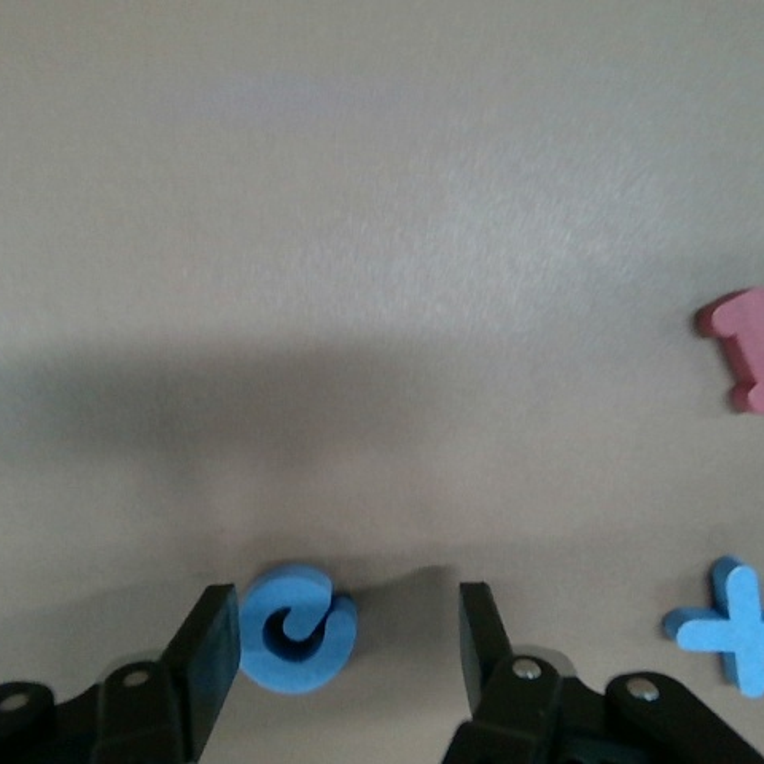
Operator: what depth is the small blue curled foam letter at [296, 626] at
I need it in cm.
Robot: 15.5 centimeters
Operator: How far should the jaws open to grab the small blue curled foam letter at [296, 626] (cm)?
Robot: 2.9 centimeters
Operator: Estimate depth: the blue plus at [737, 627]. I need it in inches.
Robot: 6.5 inches
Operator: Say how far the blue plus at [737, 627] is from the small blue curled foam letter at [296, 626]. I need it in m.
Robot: 0.118 meters
